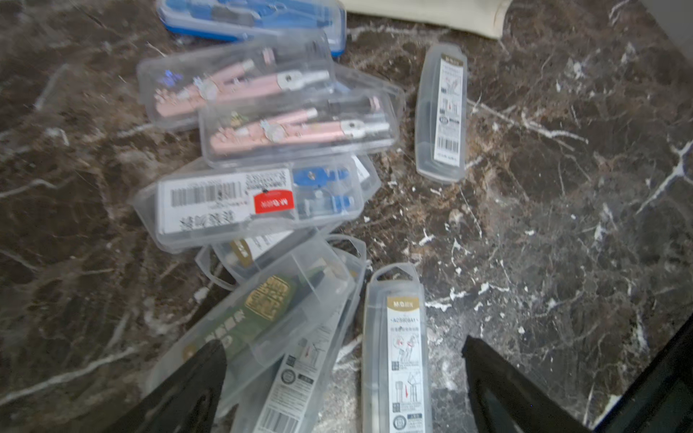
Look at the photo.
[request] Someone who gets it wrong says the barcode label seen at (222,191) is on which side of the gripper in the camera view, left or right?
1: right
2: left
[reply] 1
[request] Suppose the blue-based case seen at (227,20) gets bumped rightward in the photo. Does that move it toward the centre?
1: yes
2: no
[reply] 1
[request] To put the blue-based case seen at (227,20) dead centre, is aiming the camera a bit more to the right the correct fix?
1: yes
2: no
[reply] 2
